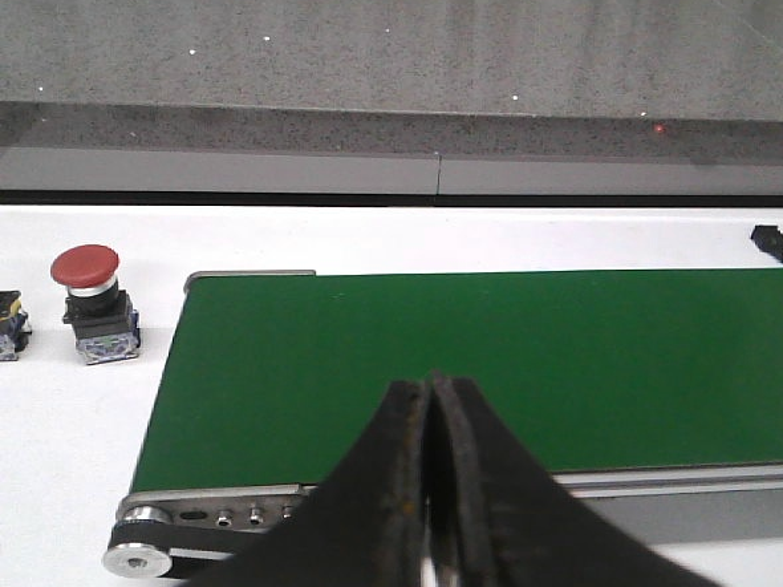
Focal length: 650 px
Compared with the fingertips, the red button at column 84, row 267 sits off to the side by 8 in left.
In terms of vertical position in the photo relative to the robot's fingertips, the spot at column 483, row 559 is further down.
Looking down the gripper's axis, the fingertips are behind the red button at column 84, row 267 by 11 in.
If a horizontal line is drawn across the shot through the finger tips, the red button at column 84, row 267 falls above it.
